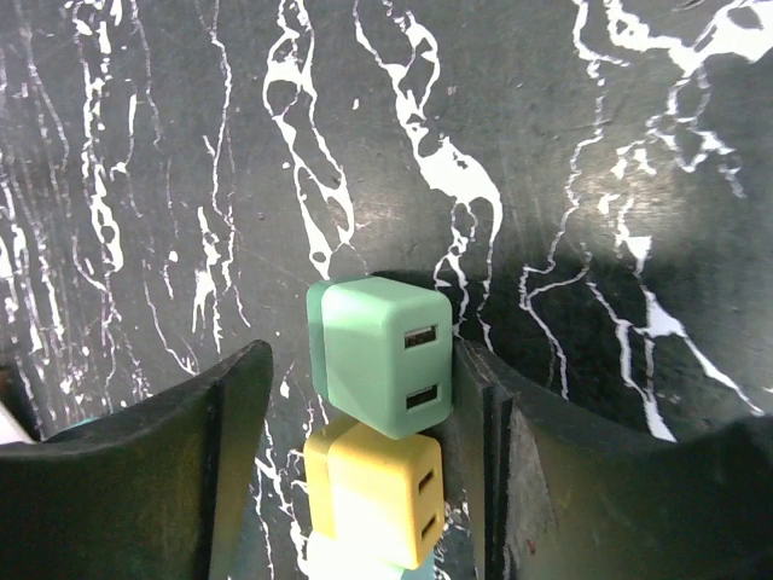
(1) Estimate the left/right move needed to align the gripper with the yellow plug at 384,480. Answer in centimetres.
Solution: Right by 0.7cm.
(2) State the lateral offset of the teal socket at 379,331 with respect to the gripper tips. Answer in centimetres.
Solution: Right by 0.6cm.
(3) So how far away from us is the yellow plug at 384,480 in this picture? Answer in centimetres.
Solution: 15.3cm.
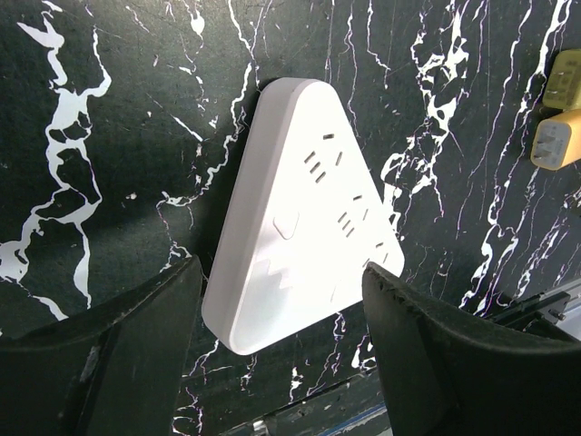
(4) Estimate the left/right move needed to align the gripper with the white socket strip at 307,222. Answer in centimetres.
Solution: Right by 1.3cm.
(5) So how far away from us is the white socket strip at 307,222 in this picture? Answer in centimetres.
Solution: 17.4cm.
